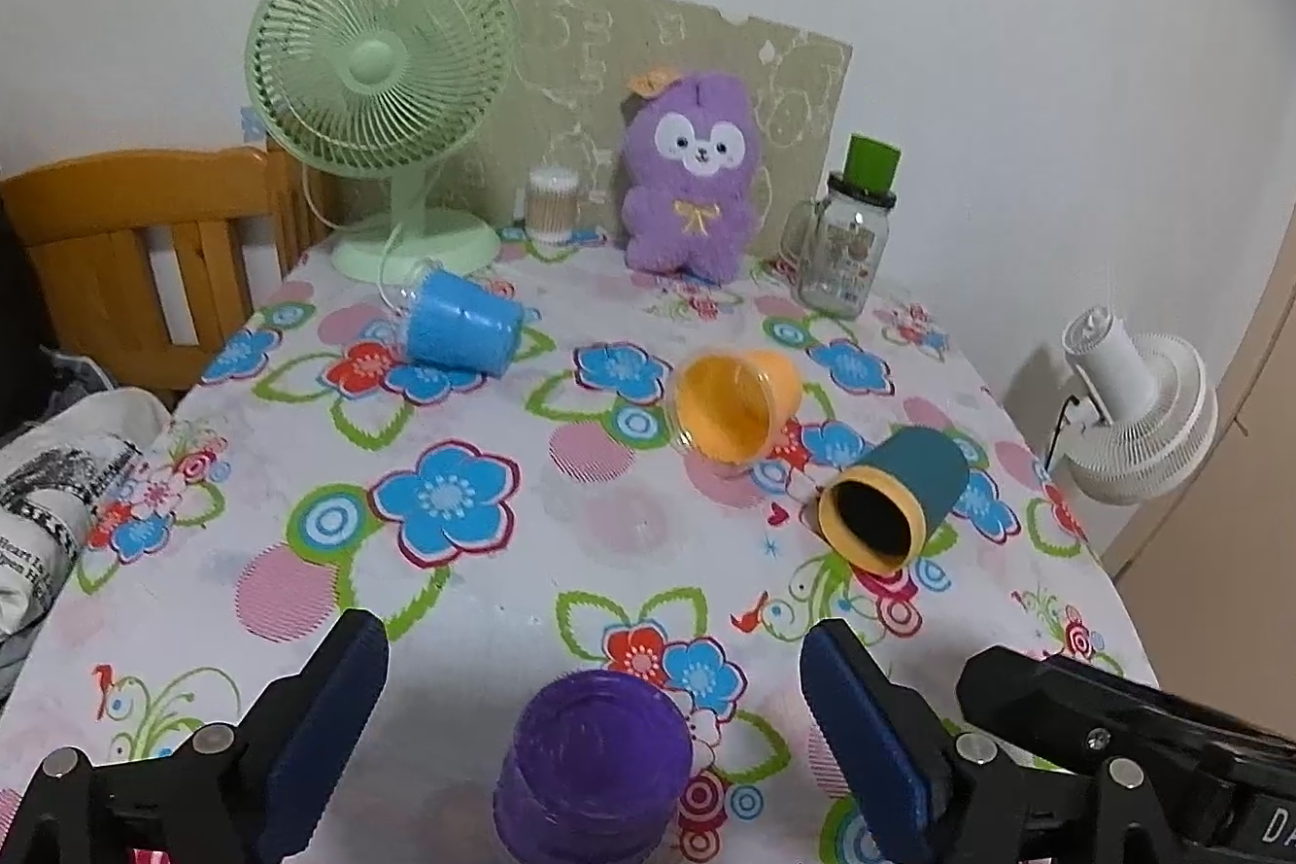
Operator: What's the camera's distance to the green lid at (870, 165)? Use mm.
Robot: 470
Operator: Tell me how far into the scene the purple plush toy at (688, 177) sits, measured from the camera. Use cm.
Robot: 52.7
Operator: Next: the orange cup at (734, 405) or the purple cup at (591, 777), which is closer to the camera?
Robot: purple cup
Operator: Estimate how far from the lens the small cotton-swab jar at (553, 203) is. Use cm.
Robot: 59.4
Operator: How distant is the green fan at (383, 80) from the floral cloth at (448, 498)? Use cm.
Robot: 30.9
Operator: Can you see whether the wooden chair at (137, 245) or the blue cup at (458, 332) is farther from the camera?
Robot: wooden chair
